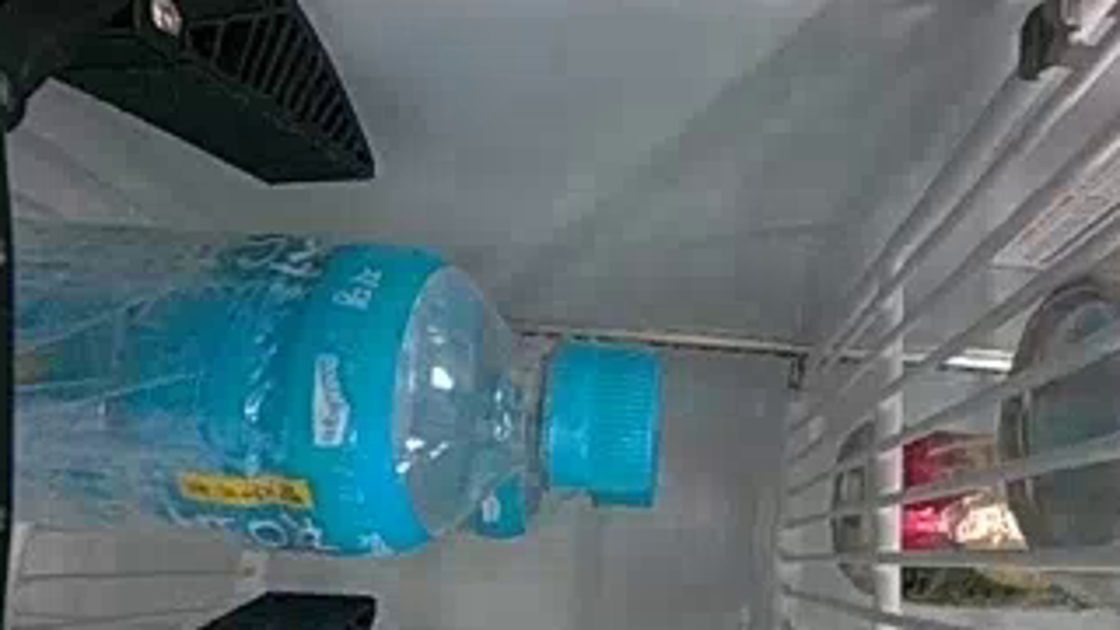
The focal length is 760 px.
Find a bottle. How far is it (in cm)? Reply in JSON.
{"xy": [278, 397], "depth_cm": 13.0}
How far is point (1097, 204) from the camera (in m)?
0.235
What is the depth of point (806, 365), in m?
0.401
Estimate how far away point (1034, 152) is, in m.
0.208
